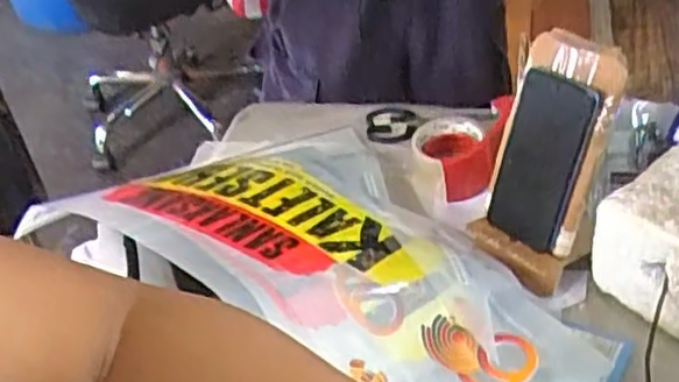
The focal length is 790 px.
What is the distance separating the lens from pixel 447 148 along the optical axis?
3.408 ft

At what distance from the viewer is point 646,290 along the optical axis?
0.756 m

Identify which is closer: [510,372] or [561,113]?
[510,372]

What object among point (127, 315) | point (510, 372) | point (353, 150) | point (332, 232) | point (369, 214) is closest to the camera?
point (127, 315)

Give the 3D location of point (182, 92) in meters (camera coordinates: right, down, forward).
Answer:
(-0.521, -0.326, 2.661)

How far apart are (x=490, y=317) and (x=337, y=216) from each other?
183 millimetres

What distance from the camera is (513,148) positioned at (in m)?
0.832

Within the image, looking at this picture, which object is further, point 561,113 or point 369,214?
point 369,214

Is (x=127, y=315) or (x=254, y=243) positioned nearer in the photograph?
(x=127, y=315)

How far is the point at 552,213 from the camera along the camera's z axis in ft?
2.564

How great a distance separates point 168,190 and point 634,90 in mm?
660

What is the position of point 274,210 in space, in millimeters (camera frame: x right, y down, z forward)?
(-63, 19, 770)

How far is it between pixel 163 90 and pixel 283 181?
1.988m

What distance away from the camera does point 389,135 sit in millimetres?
1068

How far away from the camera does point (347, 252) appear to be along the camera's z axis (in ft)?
2.411

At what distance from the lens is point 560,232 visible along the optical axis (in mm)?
771

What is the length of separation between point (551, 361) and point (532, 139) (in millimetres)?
227

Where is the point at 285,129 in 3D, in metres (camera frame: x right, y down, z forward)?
(-0.075, -0.086, 1.116)

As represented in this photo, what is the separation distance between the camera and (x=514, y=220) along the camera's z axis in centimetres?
81.2

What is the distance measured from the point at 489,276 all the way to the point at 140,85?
7.341 ft

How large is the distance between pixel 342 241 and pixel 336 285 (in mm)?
89

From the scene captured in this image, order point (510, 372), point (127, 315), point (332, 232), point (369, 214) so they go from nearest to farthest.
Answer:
point (127, 315), point (510, 372), point (332, 232), point (369, 214)

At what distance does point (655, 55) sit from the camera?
1214 millimetres
